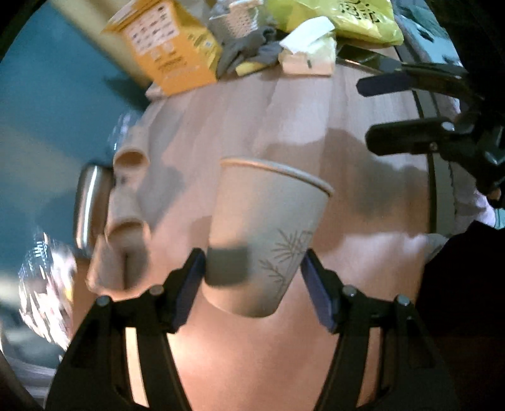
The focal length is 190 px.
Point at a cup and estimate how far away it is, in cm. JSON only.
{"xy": [269, 210], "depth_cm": 8.6}
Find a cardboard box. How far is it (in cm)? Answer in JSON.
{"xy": [176, 66], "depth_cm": 29.4}
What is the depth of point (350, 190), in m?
0.198
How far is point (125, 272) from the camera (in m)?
0.257
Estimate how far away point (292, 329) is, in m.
0.169
